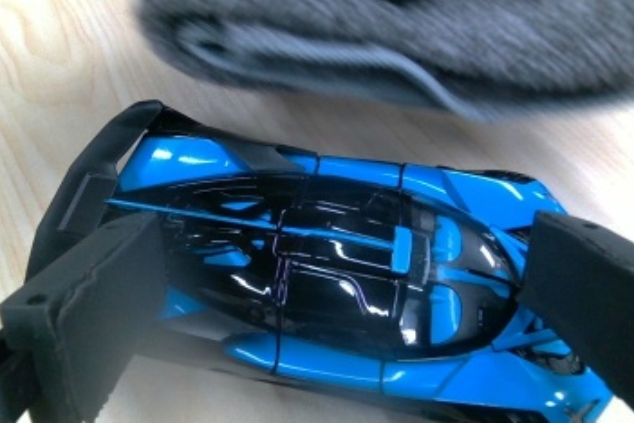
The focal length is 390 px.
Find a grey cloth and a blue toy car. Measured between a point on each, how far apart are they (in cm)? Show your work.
Grey cloth: pixel (484, 53), depth ≈ 10.4 cm
Blue toy car: pixel (344, 257), depth ≈ 9.1 cm
Difference in the image plane ≈ 6.5 cm
Depth difference = 10.4 - 9.1 = 1.3 cm
Distance = sqrt(difference in the image plane^2 + depth difference^2) = sqrt(6.5^2 + 1.3^2) = 6.6 cm
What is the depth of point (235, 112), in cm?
15.7
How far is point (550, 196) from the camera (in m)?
0.11
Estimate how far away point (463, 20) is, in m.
0.10
